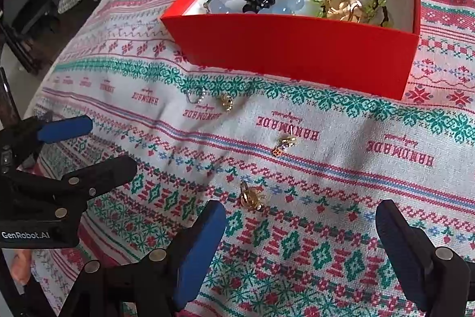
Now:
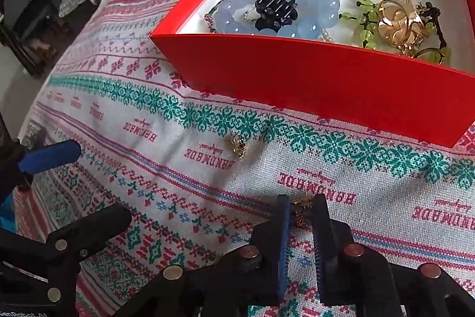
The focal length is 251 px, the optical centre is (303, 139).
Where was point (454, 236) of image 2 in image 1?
[404, 168]
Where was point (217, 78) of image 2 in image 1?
[212, 51]
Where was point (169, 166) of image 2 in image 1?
[171, 124]
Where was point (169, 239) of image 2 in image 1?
[167, 180]
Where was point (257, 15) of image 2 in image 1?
[244, 2]
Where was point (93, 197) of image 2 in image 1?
[103, 153]
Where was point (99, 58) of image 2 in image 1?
[109, 43]
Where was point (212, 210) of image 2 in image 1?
[203, 151]
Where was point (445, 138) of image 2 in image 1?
[393, 92]
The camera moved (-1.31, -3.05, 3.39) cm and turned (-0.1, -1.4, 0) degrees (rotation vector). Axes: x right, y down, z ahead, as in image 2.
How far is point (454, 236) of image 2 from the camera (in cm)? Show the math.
Same point in image 1: (404, 168)
Lens distortion: too large to triangulate
Depth by eye ≈ 9.8 cm
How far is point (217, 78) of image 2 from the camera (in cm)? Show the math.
Same point in image 1: (212, 51)
Lens distortion: too large to triangulate
Depth by eye ≈ 14.2 cm
